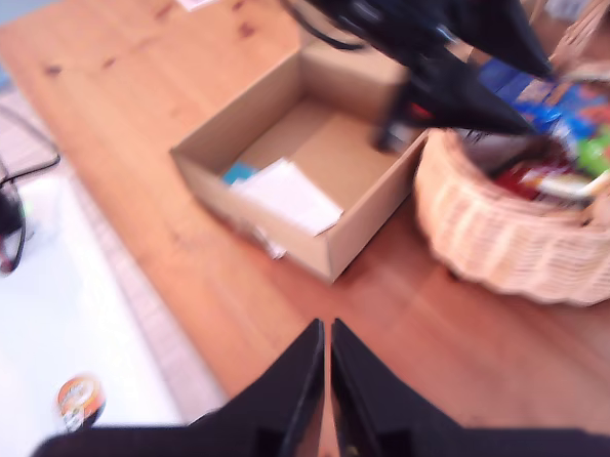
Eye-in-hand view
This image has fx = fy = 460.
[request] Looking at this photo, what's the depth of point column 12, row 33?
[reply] About 77.5cm
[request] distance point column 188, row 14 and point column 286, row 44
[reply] About 19.0cm
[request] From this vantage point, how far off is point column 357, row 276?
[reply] About 42.9cm
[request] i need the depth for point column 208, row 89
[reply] About 62.6cm
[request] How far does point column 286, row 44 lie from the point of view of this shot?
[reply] About 67.0cm
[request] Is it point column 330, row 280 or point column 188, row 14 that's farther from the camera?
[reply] Point column 188, row 14
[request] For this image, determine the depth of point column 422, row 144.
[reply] About 42.6cm
